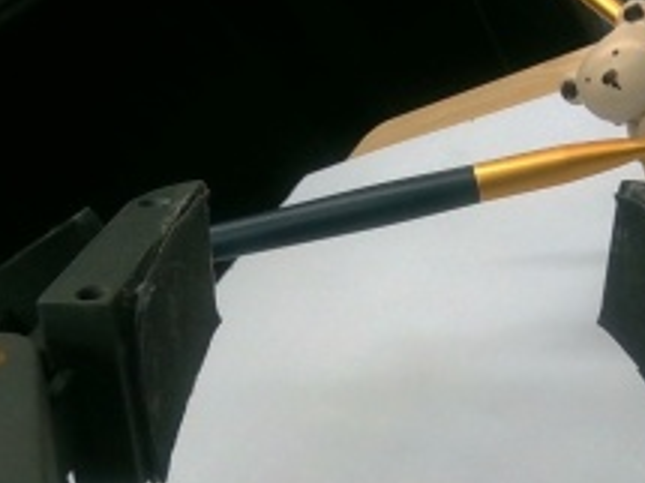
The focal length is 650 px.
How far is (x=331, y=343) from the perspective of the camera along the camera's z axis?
0.36 metres

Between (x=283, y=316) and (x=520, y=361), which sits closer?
(x=520, y=361)

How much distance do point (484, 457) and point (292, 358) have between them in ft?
0.53

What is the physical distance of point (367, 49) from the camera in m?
1.50

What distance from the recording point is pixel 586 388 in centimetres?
22.6

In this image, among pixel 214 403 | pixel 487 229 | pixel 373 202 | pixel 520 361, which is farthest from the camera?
pixel 214 403

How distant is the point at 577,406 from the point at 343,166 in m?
0.38

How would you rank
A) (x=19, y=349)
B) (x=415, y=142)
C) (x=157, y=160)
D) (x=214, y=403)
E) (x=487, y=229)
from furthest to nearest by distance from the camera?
(x=157, y=160)
(x=415, y=142)
(x=214, y=403)
(x=487, y=229)
(x=19, y=349)

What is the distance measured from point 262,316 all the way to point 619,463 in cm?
28.0

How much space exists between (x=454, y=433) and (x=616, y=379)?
2.56 inches

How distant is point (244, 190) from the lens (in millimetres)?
1353

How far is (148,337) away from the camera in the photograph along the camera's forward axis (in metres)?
0.08

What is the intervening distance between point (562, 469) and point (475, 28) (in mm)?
1290

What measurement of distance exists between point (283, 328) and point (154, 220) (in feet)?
1.06

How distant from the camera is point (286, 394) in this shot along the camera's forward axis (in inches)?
13.82

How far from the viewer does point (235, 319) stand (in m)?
0.47

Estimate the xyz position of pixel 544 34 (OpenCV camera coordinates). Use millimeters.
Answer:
(491, -457, 1410)

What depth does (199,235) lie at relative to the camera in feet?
0.32

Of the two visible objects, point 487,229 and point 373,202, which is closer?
point 373,202

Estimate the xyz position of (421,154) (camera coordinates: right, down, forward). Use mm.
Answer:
(74, -64, 481)

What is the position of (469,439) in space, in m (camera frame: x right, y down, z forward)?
(0.056, 0.075, 0.243)

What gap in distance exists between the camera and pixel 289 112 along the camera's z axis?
4.758 feet
